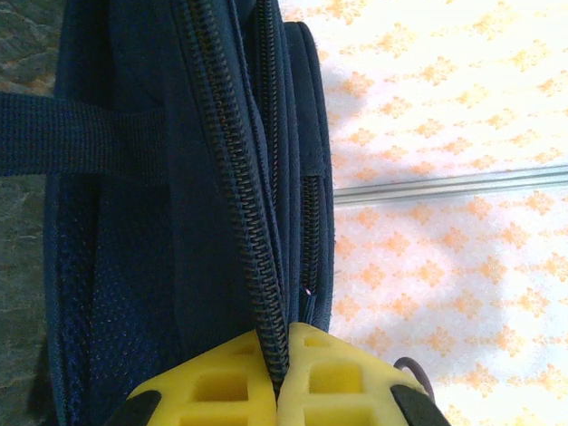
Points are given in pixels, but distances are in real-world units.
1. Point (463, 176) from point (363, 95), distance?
36.8 centimeters.
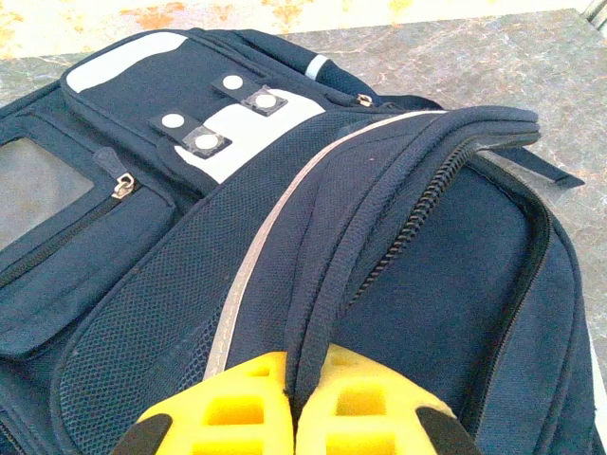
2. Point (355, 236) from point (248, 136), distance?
18.5 centimeters.
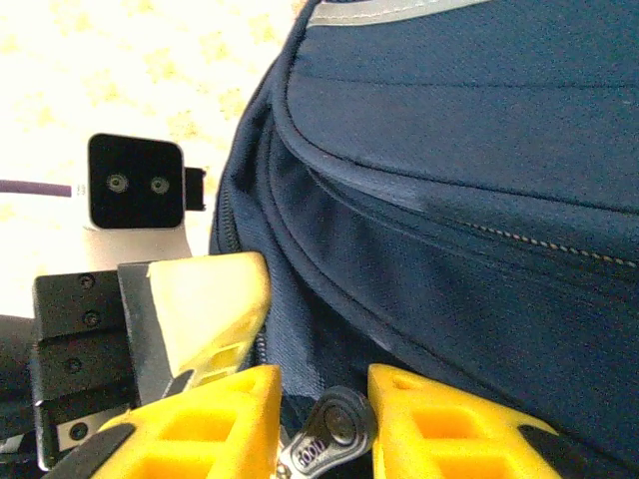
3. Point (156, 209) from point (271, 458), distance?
13.3 centimeters.
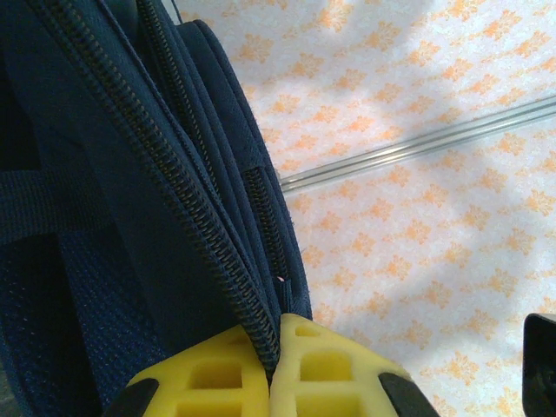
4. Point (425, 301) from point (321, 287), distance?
22.5 centimeters.
